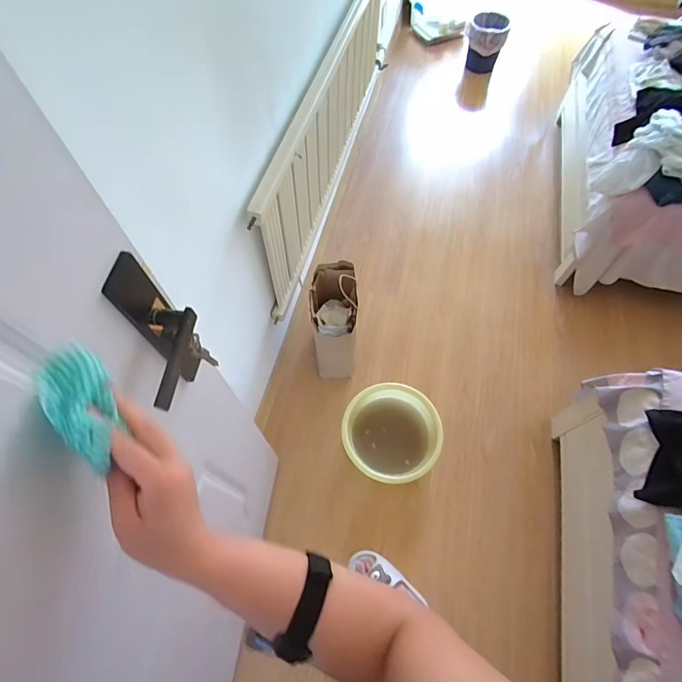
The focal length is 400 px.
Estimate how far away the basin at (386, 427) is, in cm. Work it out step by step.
Edge pixels: (341, 433), (443, 433)
Physical size ≈ 34.8 cm
Apparent size = 443 - 341 = 102 px
Distance = focal length × physical size / apparent size = 400 × 34.8 / 102 = 136.5 cm
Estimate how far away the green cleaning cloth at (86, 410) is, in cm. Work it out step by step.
Edge pixels: (53, 353), (108, 472)
Physical size ≈ 10.5 cm
Apparent size = √((108 - 53)² + (472 - 353)²) = 131 px
Distance = focal length × physical size / apparent size = 400 × 10.5 / 131 = 32.1 cm
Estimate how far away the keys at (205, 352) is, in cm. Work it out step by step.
Edge pixels: (193, 333), (217, 367)
Physical size ≈ 5.6 cm
Apparent size = √((217 - 193)² + (367 - 333)²) = 42 px
Distance = focal length × physical size / apparent size = 400 × 5.6 / 42 = 53.3 cm
